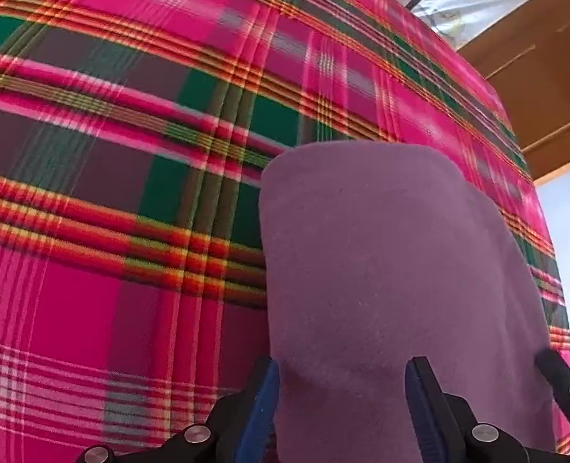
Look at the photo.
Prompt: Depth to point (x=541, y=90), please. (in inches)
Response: 40.4

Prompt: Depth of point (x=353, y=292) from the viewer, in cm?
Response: 15.0

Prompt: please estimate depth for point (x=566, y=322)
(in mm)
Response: 368

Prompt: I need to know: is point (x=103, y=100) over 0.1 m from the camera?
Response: yes

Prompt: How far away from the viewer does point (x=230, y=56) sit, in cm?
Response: 23.4

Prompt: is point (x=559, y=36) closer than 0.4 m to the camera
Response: no

